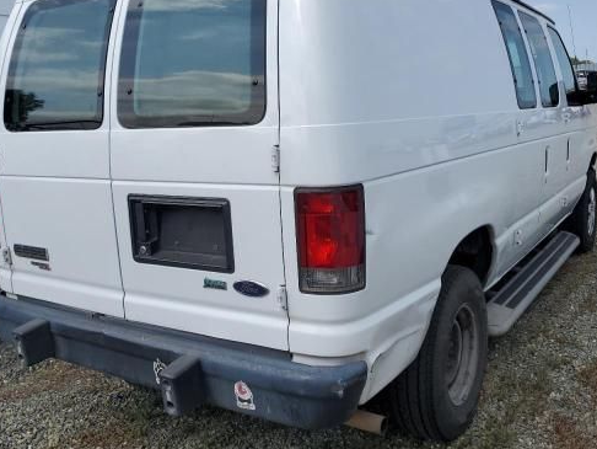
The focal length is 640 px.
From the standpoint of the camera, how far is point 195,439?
3.16 m

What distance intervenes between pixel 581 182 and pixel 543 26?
62.1 inches

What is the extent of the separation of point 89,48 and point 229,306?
1.31 metres

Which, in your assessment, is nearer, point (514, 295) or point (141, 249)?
point (141, 249)

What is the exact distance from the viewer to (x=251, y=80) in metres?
2.30

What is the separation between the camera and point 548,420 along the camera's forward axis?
3.21 metres

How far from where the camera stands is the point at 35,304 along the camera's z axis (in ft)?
10.2

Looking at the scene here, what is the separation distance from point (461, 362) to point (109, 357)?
5.55 ft

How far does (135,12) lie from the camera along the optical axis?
8.63ft

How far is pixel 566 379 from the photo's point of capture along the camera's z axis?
362 cm

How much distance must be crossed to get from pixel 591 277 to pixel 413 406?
3.26m

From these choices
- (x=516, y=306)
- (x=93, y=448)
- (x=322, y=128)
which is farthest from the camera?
(x=516, y=306)

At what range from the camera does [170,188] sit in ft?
8.16

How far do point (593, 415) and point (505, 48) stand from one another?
6.71ft

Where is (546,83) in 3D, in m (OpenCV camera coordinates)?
(1.71, -0.98, 4.38)

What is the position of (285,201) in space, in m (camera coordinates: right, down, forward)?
(-0.05, -0.08, 2.23)

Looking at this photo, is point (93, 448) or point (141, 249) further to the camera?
point (93, 448)

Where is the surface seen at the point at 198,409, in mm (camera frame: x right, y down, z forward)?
(-538, 990, 3445)

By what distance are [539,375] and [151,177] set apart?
99.0 inches

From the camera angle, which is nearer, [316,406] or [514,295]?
[316,406]

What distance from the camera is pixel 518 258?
13.7 feet

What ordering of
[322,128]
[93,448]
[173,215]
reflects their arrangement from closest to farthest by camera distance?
[322,128] < [173,215] < [93,448]

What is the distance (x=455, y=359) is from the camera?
318 centimetres
